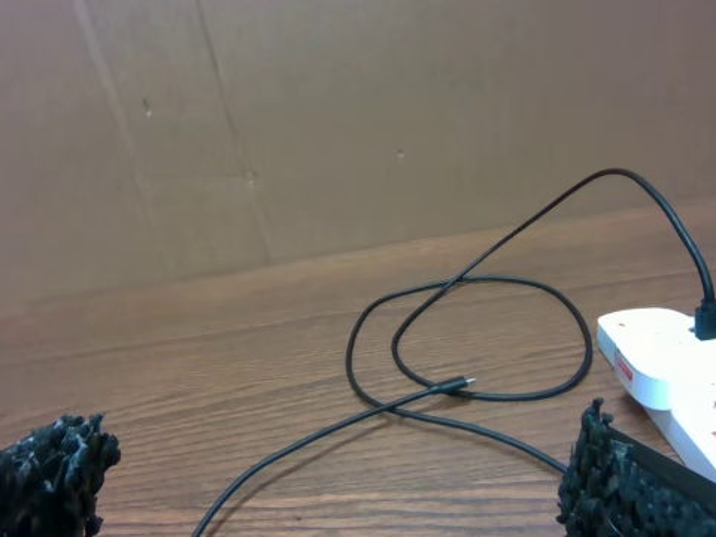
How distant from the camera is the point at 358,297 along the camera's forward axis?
52.8 centimetres

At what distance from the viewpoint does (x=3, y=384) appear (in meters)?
0.504

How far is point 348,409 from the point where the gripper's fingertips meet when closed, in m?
0.287

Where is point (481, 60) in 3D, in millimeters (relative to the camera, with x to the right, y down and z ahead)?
(137, -232, 541)

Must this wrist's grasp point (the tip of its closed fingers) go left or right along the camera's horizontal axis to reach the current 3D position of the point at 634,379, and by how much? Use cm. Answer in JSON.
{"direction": "right", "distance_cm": 16.8}

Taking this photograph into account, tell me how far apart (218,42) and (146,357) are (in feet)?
1.179

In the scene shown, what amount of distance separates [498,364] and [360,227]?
0.978 ft

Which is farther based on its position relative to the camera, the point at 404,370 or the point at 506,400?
the point at 404,370

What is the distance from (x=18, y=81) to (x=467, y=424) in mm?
637

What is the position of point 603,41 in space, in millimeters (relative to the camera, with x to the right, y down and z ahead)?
(265, -246, 528)

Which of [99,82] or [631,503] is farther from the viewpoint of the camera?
[99,82]

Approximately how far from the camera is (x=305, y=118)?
57.6cm

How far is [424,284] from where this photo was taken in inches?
20.61

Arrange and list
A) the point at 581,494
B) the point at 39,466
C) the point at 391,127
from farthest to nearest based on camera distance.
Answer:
the point at 391,127
the point at 581,494
the point at 39,466

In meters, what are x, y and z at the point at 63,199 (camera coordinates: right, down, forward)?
(-0.396, -0.093, 0.631)

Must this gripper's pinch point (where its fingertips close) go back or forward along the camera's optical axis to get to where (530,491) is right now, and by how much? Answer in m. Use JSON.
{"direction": "forward", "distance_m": 0.189}

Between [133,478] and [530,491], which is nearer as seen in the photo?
[530,491]

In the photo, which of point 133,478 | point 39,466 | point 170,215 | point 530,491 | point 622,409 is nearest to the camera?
point 39,466

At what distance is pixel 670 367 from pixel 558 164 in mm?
363

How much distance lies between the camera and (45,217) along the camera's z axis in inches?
25.36

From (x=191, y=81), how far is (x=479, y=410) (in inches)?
18.91

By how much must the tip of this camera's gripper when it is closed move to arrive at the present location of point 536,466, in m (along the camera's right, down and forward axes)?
(0.112, 0.086, 0.202)

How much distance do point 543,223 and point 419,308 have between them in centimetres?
23.3

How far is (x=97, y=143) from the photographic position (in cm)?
59.8

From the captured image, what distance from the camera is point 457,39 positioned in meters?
0.532

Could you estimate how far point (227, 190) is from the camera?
61.8 cm

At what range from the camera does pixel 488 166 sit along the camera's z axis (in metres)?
0.592
